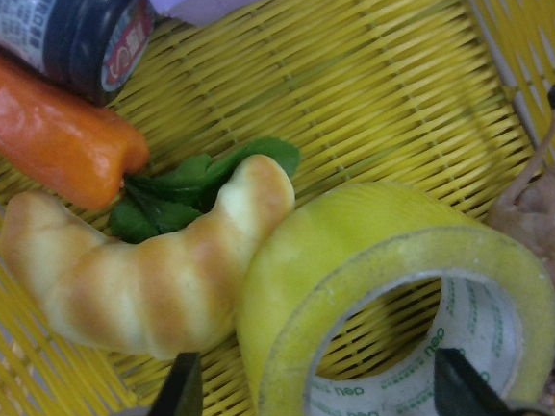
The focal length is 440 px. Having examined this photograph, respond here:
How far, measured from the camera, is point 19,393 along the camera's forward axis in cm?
17.4

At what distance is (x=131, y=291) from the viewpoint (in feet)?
0.538

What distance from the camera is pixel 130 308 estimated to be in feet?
0.537

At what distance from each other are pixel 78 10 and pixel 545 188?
18.1cm

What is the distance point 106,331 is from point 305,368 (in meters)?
0.078

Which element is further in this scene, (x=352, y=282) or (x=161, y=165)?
(x=161, y=165)

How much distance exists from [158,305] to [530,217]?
148 mm

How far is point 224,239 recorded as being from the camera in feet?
0.550

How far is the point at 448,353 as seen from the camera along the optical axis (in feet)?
0.465

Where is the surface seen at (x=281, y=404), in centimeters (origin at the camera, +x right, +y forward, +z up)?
(0.1, 13.6, -6.0)

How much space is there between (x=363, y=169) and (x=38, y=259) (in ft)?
0.440

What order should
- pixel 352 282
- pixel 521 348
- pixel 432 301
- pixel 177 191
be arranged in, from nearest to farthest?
pixel 352 282, pixel 521 348, pixel 177 191, pixel 432 301

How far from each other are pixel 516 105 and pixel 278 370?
0.145 m

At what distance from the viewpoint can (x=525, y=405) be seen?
0.150m

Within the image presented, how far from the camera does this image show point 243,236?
0.168 m

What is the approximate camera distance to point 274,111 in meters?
0.188

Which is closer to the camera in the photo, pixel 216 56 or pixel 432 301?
pixel 216 56

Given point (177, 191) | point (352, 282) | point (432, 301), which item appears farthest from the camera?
point (432, 301)

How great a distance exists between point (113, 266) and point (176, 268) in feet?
0.079

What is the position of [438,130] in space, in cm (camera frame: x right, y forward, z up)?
(6.8, 18.7, 3.3)

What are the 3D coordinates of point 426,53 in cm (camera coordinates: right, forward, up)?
(6.1, 18.0, 6.3)

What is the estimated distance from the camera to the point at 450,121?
188 mm

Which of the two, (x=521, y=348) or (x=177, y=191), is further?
(x=177, y=191)
